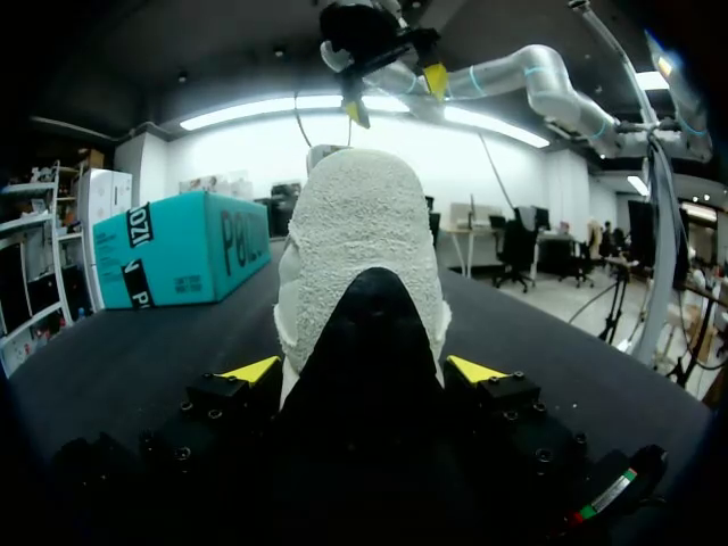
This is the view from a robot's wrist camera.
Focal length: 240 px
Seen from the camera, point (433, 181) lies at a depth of 3.20 metres.
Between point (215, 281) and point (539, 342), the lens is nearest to point (539, 342).
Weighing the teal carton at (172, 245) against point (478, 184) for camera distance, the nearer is the teal carton at (172, 245).
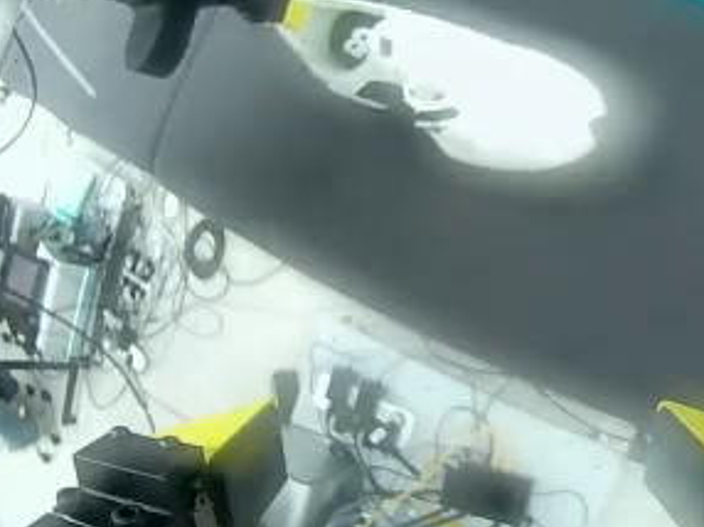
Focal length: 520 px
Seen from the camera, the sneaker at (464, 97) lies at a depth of 0.38 metres.
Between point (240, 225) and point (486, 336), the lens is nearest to point (486, 336).
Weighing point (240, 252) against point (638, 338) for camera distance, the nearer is point (638, 338).
